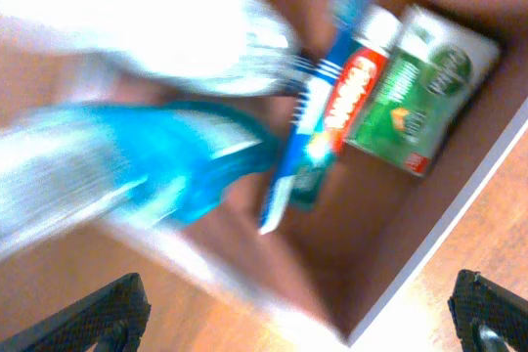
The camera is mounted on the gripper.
| the toothpaste tube at (377, 30) ahead of fingertips along the approach axis | 14.5 cm. |
| the toothpaste tube at (377, 30) lateral displacement from the fingertips | Right by 4.8 cm. |
